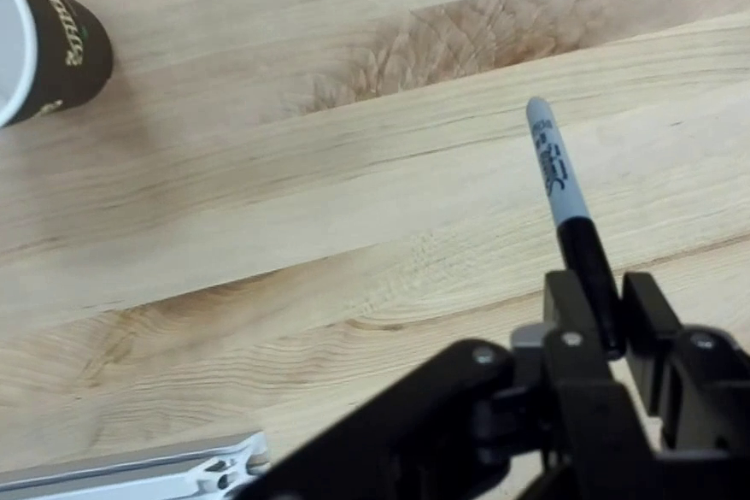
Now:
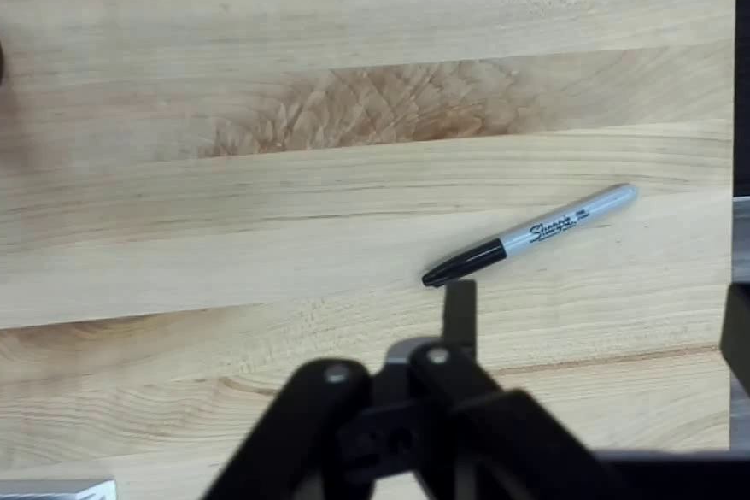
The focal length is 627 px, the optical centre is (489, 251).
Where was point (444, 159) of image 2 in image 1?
[525, 82]
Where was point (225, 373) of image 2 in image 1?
[352, 316]
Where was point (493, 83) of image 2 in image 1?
[560, 1]
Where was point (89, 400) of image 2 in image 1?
[232, 359]
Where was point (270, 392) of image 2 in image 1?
[394, 330]
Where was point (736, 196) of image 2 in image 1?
hidden
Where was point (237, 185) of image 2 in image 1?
[340, 136]
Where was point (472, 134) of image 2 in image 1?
[548, 54]
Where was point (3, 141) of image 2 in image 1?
[122, 125]
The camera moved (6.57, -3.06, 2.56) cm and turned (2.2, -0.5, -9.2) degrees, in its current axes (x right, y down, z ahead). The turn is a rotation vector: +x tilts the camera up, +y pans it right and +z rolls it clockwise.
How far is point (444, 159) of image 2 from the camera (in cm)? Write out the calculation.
Same point in image 1: (525, 82)
Lens distortion: small
Corrected for the turn = (525, 82) rotated by (-2.2, 0.5, 9.2) degrees = (555, 116)
Shift in x = 555 − 444 = 111 px
Pixels from centre = 555 − 489 = 66 px
Depth = (focal length × move right − pixels from centre × move ahead) ÷ shift = (627 × 6.57 − 66 × 2.56) ÷ 111 = (4119.39 − 168.96) ÷ 111 = 3950.43 ÷ 111 = 35.6 cm
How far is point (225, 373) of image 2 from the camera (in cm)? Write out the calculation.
Same point in image 1: (352, 316)
Lens distortion: small
Corrected for the turn = (352, 316) rotated by (-2.2, 0.5, 9.2) degrees = (347, 318)
Shift in x = 347 − 225 = 122 px
Pixels from centre = 347 − 489 = -142 px
Depth = (focal length × move right − pixels from centre × move ahead) ÷ shift = (627 × 6.57 − (-142) × 2.56) ÷ 122 = (4119.39 − (-363.52)) ÷ 122 = 4482.91 ÷ 122 = 36.7 cm
